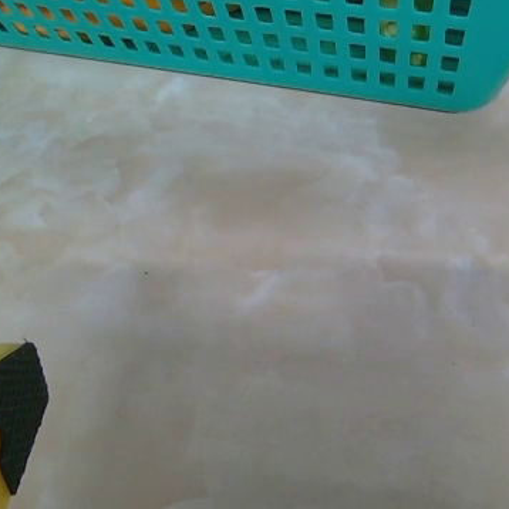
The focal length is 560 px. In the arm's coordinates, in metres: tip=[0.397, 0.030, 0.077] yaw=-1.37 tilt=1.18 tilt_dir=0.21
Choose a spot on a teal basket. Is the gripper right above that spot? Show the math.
Teal basket: pixel (292, 26)
Spot straight below the gripper: (319, 473)
Offset right in the picture ~ -0.009 m
Offset up in the picture ~ 0.128 m
Picture right, in the arm's axes = (cos(yaw), sin(yaw)) = (cos(-1.37), sin(-1.37)) = (0.199, -0.980)
Picture up, in the arm's axes = (-sin(yaw), cos(yaw)) = (0.980, 0.199)
Move = offset right * picture right + offset up * picture up = -0.009 * (0.199, -0.980) + 0.128 * (0.980, 0.199) = (0.124, 0.034) m
New position = tip + move = (0.397, 0.030) + (0.124, 0.034) = (0.521, 0.064) m
Distance to move = sqrt(0.124**2 + 0.034**2) = 0.129 m
Lined up (within 0.02 m)? 0.129 >= 0.02, so no
